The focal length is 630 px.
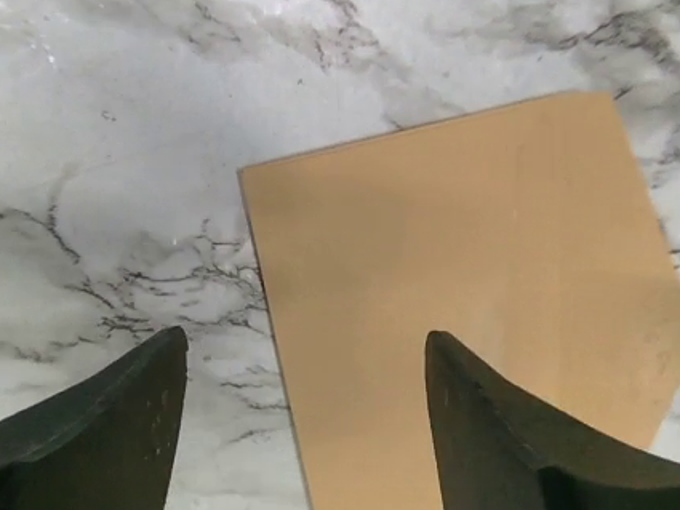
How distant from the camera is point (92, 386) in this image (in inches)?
4.11

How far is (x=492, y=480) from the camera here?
8.5cm

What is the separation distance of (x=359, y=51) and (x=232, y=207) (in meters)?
0.058

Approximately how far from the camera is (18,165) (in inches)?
6.28

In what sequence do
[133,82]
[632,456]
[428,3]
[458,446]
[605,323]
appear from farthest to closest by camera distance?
[605,323]
[428,3]
[133,82]
[458,446]
[632,456]

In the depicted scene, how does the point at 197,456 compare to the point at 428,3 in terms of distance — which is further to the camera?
the point at 197,456

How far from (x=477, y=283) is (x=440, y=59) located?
79mm

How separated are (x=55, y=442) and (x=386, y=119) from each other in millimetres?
141

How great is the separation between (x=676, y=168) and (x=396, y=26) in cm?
13.6

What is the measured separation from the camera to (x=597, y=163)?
23.0cm

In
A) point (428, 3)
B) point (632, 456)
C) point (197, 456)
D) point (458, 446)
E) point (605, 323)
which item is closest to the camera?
point (632, 456)

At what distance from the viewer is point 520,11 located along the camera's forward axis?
0.654 ft

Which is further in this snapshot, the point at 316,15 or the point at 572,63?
the point at 572,63

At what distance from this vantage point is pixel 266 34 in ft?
0.565

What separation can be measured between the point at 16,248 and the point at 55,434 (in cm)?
9.8

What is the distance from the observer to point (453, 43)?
19.4 centimetres

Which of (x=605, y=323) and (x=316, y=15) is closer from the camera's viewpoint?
(x=316, y=15)

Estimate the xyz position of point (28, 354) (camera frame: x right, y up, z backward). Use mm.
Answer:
(-89, -28, -176)

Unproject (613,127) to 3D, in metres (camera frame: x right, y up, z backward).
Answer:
(0.099, 0.046, -0.228)

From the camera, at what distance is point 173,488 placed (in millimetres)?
209

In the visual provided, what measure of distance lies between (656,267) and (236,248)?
0.180 metres

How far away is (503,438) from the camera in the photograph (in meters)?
0.083

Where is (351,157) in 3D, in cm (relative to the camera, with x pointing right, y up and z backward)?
(0.3, 3.0, -19.2)
